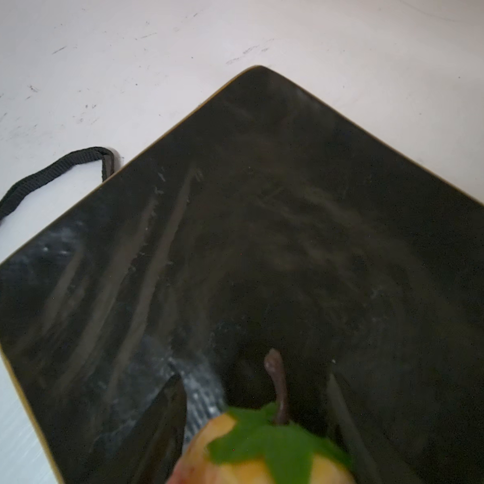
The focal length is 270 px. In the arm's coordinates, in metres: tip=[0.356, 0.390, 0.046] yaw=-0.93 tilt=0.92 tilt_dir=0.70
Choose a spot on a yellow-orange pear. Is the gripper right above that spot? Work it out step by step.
Yellow-orange pear: pixel (250, 460)
Spot straight below the gripper: (257, 387)
Error right in the image ≈ 0.001 m
Error up in the image ≈ -0.014 m
Image right, in the arm's axes = (cos(yaw), sin(yaw)) = (cos(-0.93), sin(-0.93)) = (0.598, -0.802)
Image up, in the arm's axes = (-sin(yaw), cos(yaw)) = (0.802, 0.598)
Move = error right × image right + error up × image up = 0.001 × (0.598, -0.802) + (-0.014) × (0.802, 0.598) = (-0.011, -0.009) m
Target = tip + move = (0.356, 0.390) + (-0.011, -0.009) = (0.345, 0.381) m
Length of the move = √((-0.011)² + (-0.009)²) = 0.014 m
Lined up (within 0.02 m)? 0.014 < 0.02, so yes
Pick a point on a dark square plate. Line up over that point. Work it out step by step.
Dark square plate: pixel (280, 230)
Spot straight below the gripper: (257, 387)
Error right in the image ≈ 0.012 m
Error up in the image ≈ 0.067 m
Image right, in the arm's axes = (cos(yaw), sin(yaw)) = (cos(-0.93), sin(-0.93)) = (0.598, -0.802)
Image up, in the arm's axes = (-sin(yaw), cos(yaw)) = (0.802, 0.598)
Move = error right × image right + error up × image up = 0.012 × (0.598, -0.802) + 0.067 × (0.802, 0.598) = (0.061, 0.030) m
Target = tip + move = (0.356, 0.390) + (0.061, 0.030) = (0.417, 0.420) m
Length of the move = √(0.061² + 0.030²) = 0.068 m
Lined up before the move (within 0.02 m)? 0.068 ≥ 0.02, so no
